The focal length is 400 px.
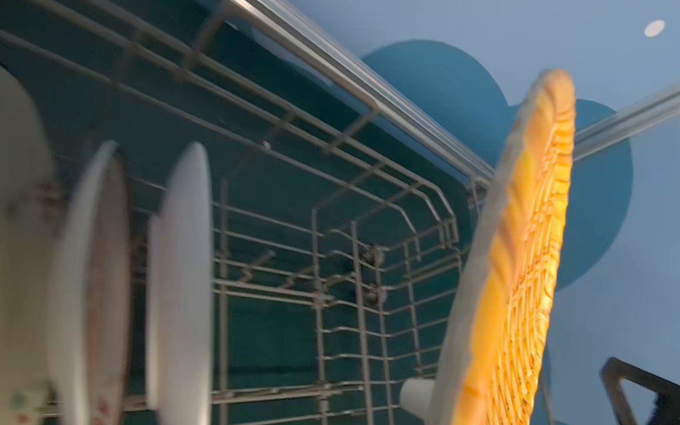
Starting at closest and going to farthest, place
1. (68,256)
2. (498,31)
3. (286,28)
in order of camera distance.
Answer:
(68,256)
(286,28)
(498,31)

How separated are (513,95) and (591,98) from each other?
0.142 meters

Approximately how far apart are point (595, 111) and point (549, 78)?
727 millimetres

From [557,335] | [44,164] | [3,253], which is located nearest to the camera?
[3,253]

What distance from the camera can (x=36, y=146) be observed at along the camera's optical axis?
0.921 ft

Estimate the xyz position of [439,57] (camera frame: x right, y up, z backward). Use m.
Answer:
(0.148, 0.202, -0.597)

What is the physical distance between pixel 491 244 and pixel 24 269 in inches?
11.84

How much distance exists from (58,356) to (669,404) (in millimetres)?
351

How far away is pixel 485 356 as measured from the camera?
0.207 ft

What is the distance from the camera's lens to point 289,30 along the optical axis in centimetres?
51.7

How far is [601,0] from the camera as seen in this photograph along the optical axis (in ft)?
1.662

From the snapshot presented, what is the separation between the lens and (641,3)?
50.6cm

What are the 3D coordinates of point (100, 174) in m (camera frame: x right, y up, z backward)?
(-0.110, 0.014, -0.221)

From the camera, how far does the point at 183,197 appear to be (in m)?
0.232

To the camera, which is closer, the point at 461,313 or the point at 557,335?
the point at 461,313

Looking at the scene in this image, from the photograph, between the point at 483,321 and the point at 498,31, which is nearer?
the point at 483,321

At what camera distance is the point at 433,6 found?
53.3 cm

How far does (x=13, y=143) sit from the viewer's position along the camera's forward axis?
259 millimetres

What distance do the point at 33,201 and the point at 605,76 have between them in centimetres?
71.7

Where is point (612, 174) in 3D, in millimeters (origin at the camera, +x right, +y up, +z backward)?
(507, 68, -680)

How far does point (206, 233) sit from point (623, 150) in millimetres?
758

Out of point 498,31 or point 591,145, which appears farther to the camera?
point 591,145

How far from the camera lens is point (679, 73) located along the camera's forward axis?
23.58 inches
